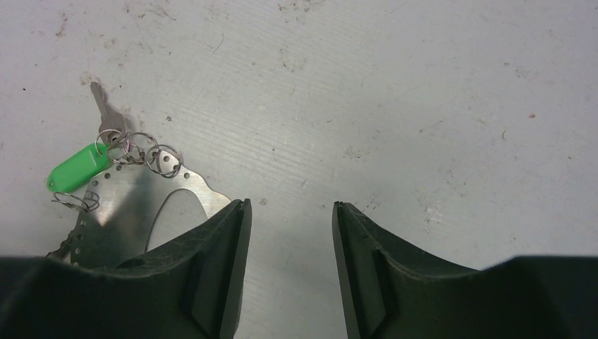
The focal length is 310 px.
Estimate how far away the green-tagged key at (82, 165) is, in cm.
21.6
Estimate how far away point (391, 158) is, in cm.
23.0
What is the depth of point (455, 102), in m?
0.238
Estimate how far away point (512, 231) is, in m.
0.227
